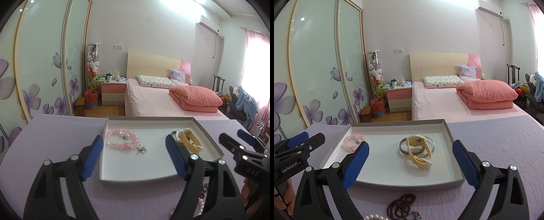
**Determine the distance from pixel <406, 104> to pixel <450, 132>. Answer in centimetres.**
171.1 cm

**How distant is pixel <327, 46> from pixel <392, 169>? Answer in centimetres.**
144.6 cm

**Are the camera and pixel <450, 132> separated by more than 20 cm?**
Yep

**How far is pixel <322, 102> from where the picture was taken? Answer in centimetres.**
90.4 cm

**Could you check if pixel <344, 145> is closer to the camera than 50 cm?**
Yep

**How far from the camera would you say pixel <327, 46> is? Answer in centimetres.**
87.2 cm

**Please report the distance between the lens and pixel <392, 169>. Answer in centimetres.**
21.9 cm

